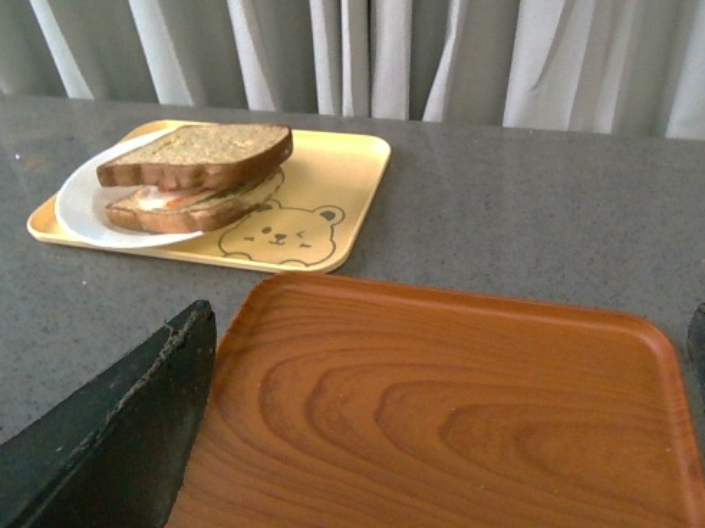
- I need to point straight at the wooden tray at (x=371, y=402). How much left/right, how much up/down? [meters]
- Jog 0.030 metres to the left and 0.229 metres down.
